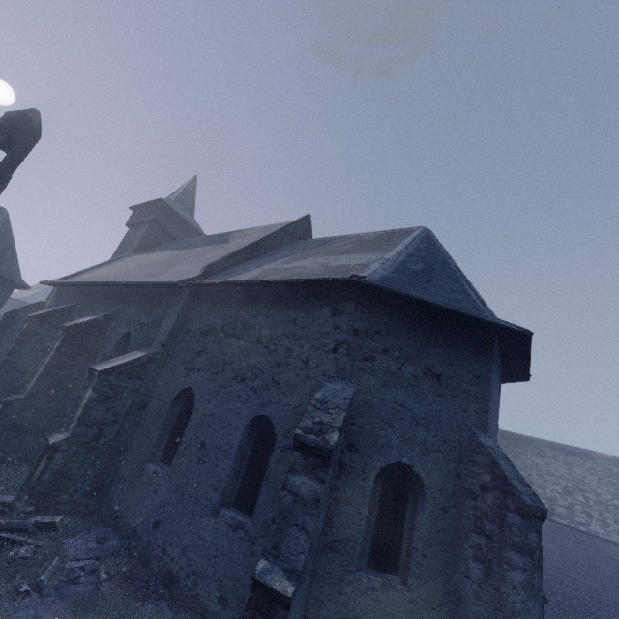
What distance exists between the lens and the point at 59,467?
7.56 metres

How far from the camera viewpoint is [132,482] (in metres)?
8.08

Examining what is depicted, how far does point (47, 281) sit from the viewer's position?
653 inches

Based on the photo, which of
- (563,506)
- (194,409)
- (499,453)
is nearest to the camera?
(499,453)

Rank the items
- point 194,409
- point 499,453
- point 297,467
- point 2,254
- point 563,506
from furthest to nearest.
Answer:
1. point 563,506
2. point 2,254
3. point 194,409
4. point 499,453
5. point 297,467

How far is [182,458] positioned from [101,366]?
3.52 meters

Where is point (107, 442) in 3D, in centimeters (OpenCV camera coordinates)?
(-548, 361, 841)

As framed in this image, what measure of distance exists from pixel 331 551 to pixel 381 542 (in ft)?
3.13

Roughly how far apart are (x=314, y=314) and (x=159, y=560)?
6.26 meters

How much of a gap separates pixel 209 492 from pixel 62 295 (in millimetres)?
15490

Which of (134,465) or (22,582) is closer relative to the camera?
(22,582)

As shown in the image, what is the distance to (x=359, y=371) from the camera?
645 cm

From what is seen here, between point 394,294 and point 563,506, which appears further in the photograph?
point 563,506

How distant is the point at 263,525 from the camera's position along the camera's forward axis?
577 cm

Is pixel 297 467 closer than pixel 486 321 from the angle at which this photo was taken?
Yes

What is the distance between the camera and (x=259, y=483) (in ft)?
21.1

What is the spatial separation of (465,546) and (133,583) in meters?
6.56

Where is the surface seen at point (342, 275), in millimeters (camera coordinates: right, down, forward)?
(817, -841, 7582)

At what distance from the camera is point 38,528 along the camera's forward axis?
23.1 feet

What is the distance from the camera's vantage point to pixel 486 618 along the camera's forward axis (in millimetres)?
4902

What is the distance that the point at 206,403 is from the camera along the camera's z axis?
7.93 meters

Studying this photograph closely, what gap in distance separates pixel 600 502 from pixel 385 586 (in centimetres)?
2879

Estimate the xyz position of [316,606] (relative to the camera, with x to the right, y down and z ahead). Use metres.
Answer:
(0.12, 4.94, 5.14)
